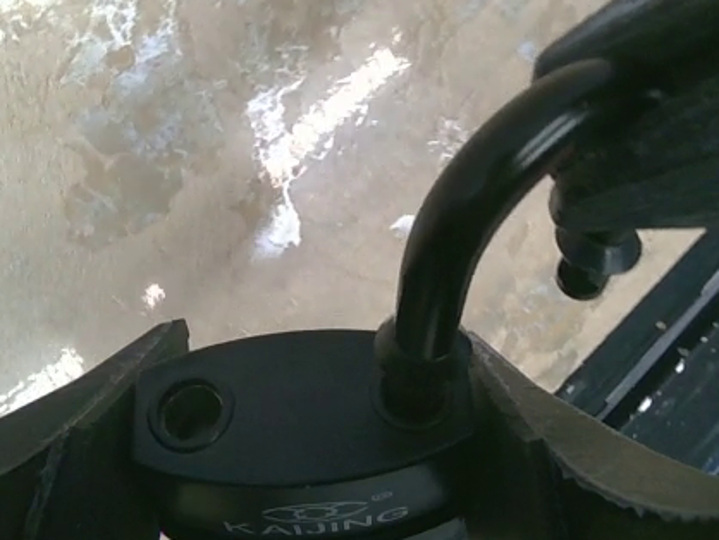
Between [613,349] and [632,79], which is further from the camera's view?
[613,349]

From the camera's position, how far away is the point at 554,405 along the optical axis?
0.321 ft

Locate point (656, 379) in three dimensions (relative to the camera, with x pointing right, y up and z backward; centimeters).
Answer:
(13.5, -4.9, -30.8)

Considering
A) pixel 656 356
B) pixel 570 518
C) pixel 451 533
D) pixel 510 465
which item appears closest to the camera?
pixel 570 518

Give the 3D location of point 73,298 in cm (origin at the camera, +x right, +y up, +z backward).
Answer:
(-9.0, -0.9, -21.1)

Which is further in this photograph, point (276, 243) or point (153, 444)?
point (276, 243)

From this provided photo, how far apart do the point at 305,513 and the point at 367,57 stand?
6.28 inches

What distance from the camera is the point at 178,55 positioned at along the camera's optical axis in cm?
19.9

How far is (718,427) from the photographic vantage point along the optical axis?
0.326 m

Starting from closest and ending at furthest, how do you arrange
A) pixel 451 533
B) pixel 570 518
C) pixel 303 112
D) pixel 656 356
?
pixel 570 518
pixel 451 533
pixel 303 112
pixel 656 356

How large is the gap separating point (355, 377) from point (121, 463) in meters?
0.037

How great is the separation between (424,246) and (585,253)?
4.0cm

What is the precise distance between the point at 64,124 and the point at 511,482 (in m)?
0.167

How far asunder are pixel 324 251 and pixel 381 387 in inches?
5.15

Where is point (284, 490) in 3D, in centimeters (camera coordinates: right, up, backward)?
(-1.1, -3.2, -9.8)

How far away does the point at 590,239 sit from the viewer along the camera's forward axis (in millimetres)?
106

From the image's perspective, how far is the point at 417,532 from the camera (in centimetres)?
10.7

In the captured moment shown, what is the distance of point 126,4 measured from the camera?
0.622ft

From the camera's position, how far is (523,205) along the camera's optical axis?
0.258m

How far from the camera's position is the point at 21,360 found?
211mm

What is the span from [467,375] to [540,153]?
50 mm

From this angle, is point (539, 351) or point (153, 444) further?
point (539, 351)

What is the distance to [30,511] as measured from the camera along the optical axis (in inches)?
2.74
